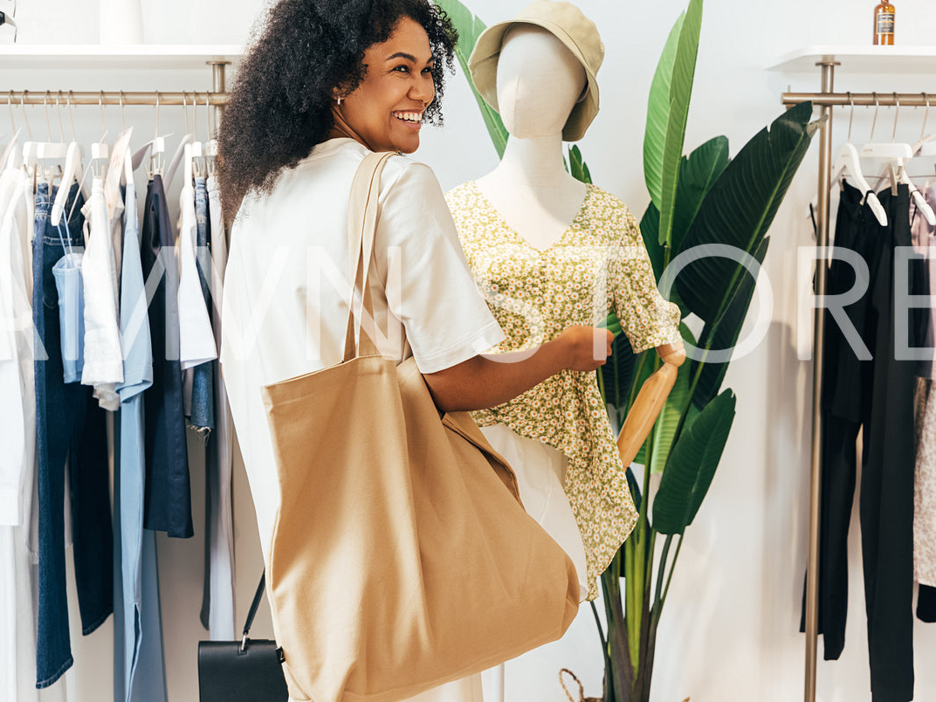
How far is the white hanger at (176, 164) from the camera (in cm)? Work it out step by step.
Endpoints: (193, 135), (164, 188)
Real size: about 13.2 cm
Apparent size = sqrt((193 - 164)^2 + (188 - 135)^2) = 60 px
Focal length: about 820 px
Depth = focal length * real size / apparent size = 820 * 13.2 / 60 = 180.4 cm
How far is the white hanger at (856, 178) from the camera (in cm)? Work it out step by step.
Endpoints: (845, 143), (883, 226)
Real size: about 21.7 cm
Apparent size = sqrt((883 - 845)^2 + (226 - 143)^2) = 91 px
Depth = focal length * real size / apparent size = 820 * 21.7 / 91 = 195.5 cm
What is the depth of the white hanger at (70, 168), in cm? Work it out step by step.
Endpoints: (74, 133), (52, 225)
Real size: about 19.7 cm
Apparent size = sqrt((74 - 52)^2 + (225 - 133)^2) = 95 px
Depth = focal length * real size / apparent size = 820 * 19.7 / 95 = 170.0 cm
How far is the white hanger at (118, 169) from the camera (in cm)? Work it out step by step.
Endpoints: (126, 129), (116, 210)
Real size: about 17.5 cm
Apparent size = sqrt((126 - 116)^2 + (210 - 129)^2) = 82 px
Depth = focal length * real size / apparent size = 820 * 17.5 / 82 = 175.0 cm
